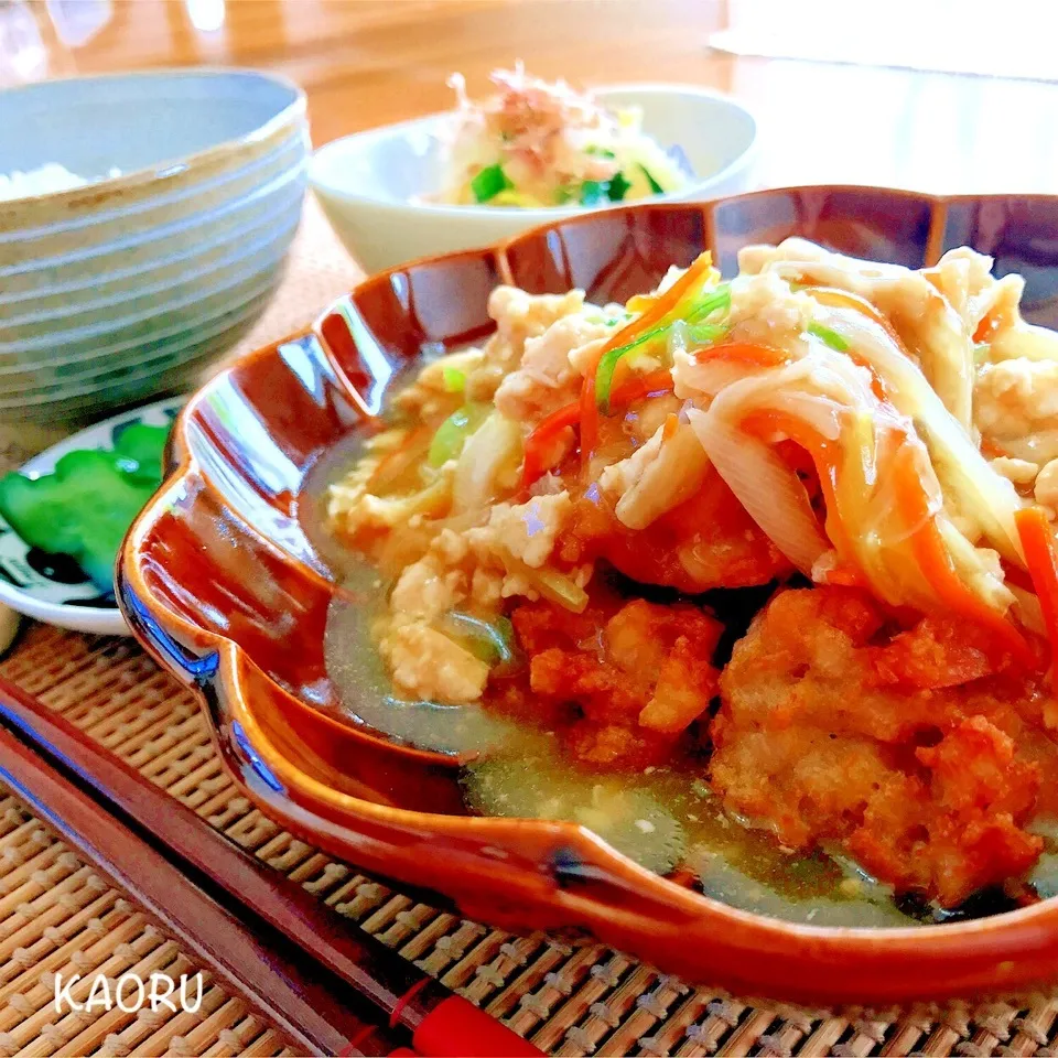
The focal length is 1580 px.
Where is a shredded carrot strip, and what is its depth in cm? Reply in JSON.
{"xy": [941, 560], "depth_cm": 23.5}
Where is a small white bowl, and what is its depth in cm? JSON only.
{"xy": [414, 161], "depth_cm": 49.8}
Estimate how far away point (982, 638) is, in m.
0.24
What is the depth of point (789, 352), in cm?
24.9
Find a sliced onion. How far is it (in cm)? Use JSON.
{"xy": [938, 434], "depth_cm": 24.9}
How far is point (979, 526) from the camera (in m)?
0.24
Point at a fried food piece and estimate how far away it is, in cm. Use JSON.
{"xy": [622, 675], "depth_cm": 25.9}
